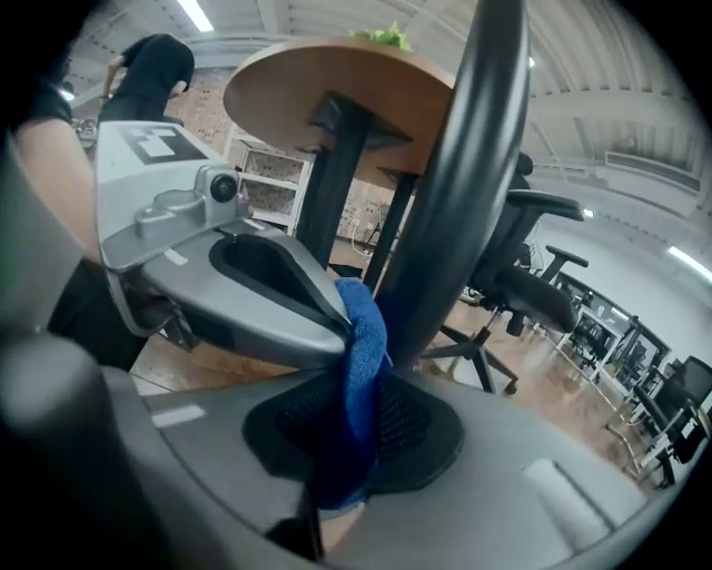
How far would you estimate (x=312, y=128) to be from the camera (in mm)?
404

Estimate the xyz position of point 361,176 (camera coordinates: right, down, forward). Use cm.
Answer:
(0.9, -66.4, 95.1)

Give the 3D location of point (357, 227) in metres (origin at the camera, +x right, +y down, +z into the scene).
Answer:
(-0.032, -0.920, 2.750)

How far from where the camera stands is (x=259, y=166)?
193.2 centimetres

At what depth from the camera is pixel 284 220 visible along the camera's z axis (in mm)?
2144

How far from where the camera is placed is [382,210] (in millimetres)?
2590

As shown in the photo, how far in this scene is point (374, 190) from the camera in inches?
97.99

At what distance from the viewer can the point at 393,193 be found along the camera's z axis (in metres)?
2.562

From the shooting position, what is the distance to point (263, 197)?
2.147 m

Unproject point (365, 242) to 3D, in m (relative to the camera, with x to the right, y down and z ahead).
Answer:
(0.104, -0.707, 2.909)

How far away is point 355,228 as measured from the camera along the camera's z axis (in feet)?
9.032

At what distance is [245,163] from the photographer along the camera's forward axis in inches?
72.63
